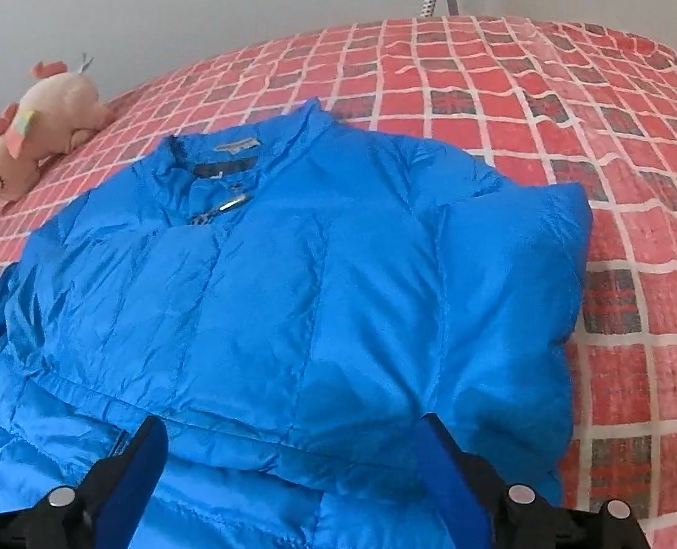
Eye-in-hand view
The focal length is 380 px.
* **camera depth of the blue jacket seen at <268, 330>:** 18.4 cm
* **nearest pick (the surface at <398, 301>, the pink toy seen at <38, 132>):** the surface at <398, 301>
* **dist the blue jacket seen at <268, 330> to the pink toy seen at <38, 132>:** 59.5 cm
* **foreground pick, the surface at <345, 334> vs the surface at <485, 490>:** the surface at <485, 490>
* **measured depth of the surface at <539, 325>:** 13.7 cm
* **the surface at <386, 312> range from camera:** 17.9 cm
